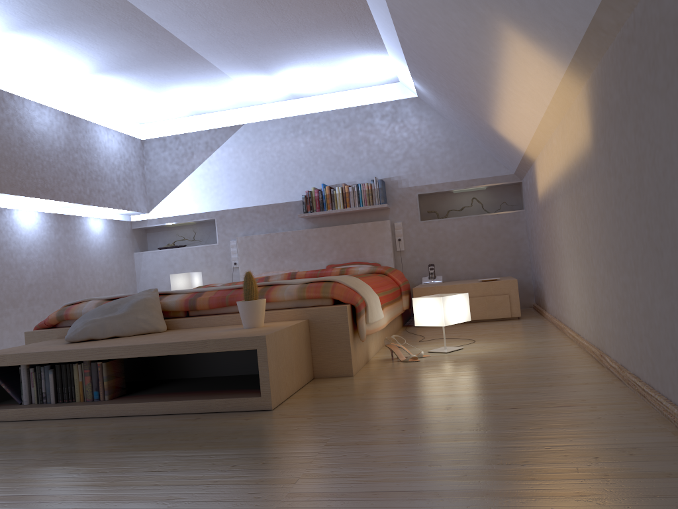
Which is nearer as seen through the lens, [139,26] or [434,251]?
[139,26]

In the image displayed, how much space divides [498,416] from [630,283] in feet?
2.27

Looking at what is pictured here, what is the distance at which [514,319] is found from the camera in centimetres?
484

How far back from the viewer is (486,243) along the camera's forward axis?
18.9ft

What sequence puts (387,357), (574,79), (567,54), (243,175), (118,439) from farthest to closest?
(243,175), (387,357), (574,79), (567,54), (118,439)

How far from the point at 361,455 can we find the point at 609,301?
4.54 ft

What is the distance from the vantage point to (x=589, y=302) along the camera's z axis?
9.58 feet

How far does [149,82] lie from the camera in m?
5.28

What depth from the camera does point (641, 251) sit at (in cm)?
195

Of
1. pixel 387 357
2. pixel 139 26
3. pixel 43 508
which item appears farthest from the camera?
pixel 139 26

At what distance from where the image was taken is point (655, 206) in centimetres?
175

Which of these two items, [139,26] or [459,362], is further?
[139,26]

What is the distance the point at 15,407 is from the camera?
8.79 feet

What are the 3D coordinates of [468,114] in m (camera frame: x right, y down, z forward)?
(1.07, -1.16, 4.86)

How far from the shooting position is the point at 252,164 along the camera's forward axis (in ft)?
20.7

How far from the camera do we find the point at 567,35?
225cm

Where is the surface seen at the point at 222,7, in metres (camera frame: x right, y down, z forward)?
(-0.79, -1.67, 3.97)

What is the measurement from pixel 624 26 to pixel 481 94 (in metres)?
2.12

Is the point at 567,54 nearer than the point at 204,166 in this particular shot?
Yes

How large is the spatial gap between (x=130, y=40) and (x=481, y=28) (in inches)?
107

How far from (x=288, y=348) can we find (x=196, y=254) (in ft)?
13.2

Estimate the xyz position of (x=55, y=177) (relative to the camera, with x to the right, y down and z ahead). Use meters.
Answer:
(-2.48, -0.67, 5.13)

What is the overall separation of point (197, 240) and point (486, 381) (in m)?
4.70
